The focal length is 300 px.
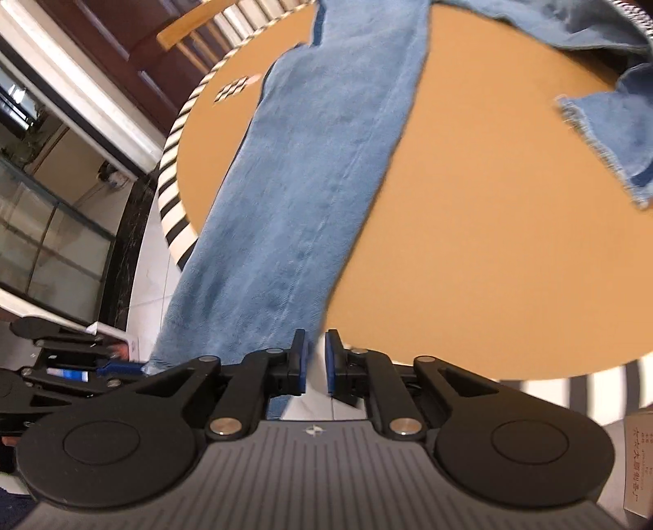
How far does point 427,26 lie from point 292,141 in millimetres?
257

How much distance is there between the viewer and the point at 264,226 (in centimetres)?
22.0

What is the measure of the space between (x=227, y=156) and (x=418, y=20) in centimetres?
30.6

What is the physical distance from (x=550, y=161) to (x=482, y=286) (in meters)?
0.12

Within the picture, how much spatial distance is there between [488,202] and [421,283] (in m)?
0.07

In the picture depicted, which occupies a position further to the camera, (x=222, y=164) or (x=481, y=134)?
(x=222, y=164)

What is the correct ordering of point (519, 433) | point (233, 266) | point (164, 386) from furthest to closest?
point (233, 266) → point (164, 386) → point (519, 433)

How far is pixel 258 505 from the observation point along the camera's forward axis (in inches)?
1.48

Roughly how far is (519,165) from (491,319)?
116mm

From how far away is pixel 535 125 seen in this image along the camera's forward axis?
0.18 meters

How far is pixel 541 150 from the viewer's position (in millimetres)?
174

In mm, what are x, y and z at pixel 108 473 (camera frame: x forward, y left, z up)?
(35, 40, -36)

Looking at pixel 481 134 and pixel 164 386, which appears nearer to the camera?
pixel 164 386

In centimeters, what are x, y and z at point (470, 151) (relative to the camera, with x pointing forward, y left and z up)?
(19.5, -10.4, 9.2)

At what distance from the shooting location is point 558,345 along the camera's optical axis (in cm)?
13.0

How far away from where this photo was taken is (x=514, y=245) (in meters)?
0.16

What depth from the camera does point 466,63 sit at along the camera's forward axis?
23.2cm

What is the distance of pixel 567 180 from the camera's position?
0.523 feet

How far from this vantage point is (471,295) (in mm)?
161

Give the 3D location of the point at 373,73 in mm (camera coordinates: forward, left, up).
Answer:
(255, -44, 204)

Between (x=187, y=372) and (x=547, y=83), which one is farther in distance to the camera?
(x=547, y=83)

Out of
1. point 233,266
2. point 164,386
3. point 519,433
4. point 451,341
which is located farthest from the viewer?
point 233,266

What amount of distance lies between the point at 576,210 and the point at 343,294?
0.17 m
